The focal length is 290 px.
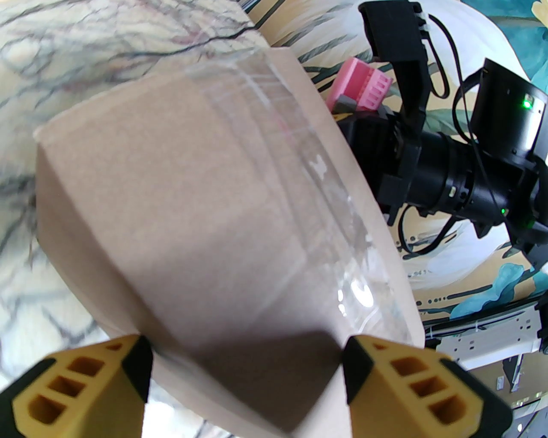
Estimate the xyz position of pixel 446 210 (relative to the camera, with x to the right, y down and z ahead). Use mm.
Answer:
(143, 0, 168)

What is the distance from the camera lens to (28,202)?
0.541 ft

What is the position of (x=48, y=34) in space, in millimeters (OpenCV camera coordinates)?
(-211, -186, 192)

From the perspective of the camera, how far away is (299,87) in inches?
5.04

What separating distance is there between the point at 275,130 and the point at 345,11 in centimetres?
53.9

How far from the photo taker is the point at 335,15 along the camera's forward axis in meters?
0.461

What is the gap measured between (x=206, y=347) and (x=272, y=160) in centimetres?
6.6

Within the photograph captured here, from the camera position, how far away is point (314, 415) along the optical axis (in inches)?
3.37

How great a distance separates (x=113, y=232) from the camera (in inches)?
2.55

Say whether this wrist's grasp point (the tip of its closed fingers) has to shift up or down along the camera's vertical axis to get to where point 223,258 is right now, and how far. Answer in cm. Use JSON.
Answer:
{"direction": "up", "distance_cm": 3.2}

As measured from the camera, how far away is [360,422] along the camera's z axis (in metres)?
0.067

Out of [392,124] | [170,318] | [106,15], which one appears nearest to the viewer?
[170,318]

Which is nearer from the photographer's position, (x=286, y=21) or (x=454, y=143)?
(x=454, y=143)

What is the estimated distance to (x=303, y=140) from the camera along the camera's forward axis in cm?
11.7

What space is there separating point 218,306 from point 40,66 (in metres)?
0.273

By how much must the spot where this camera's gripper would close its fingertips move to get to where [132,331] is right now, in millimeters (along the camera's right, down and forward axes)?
(-41, 2, 7)

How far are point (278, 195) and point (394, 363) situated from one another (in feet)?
0.225

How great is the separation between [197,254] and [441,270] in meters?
0.732

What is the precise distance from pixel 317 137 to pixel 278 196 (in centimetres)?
4.3

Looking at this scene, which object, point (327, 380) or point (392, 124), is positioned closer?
point (327, 380)

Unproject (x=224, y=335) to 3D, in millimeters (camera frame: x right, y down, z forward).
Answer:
(-7, 35, 74)

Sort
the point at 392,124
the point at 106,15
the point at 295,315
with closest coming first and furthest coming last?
the point at 295,315 → the point at 392,124 → the point at 106,15

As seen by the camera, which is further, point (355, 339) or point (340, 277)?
point (340, 277)

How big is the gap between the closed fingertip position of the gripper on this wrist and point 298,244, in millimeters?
41

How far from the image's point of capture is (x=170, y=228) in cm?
7.3

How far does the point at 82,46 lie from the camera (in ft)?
0.732

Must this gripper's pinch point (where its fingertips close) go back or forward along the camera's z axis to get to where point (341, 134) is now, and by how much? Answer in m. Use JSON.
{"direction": "forward", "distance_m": 0.052}
